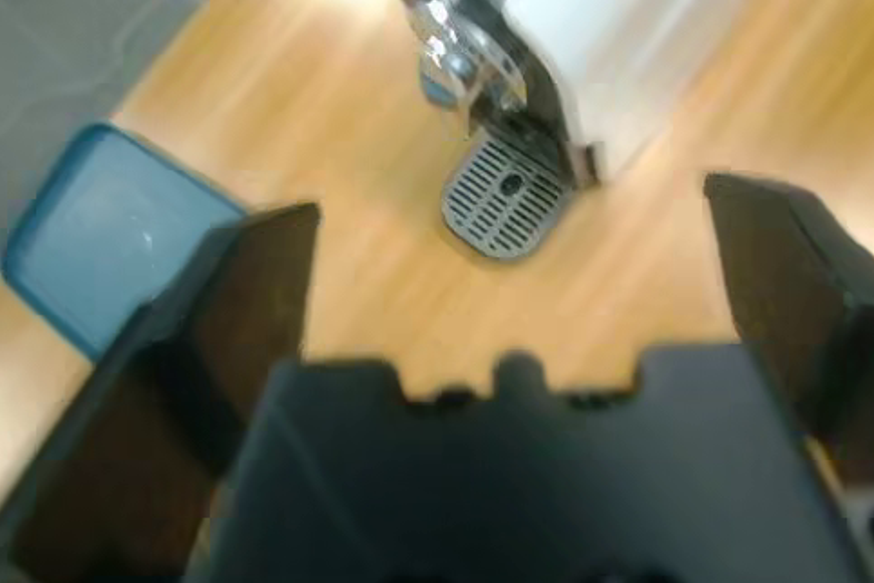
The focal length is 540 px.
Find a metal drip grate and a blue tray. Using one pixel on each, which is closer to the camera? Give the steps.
Metal drip grate: pixel (505, 198), depth ≈ 37.9 cm
Blue tray: pixel (114, 221), depth ≈ 46.7 cm
Comparison: 37.9 < 46.7
Answer: metal drip grate
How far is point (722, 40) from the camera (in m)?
0.389
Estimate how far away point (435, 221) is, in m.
0.413
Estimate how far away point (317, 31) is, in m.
0.477
